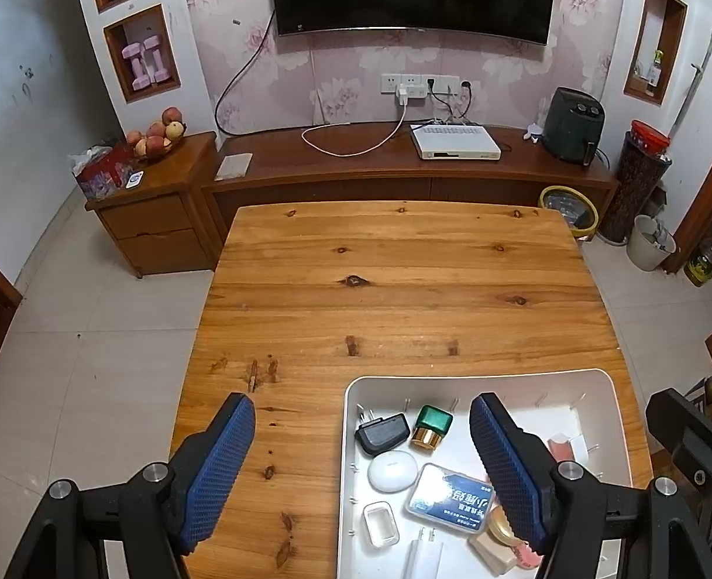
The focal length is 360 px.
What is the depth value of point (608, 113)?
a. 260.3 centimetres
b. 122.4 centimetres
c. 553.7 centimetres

b. 122.4 centimetres

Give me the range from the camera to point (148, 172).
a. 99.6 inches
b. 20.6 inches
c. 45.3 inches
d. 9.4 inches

c. 45.3 inches

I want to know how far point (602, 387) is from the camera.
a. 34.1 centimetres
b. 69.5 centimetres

a. 34.1 centimetres

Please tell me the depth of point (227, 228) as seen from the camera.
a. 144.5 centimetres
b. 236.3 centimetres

a. 144.5 centimetres

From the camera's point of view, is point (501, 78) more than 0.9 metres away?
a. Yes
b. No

a. Yes

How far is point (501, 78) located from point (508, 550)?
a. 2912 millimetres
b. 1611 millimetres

b. 1611 millimetres

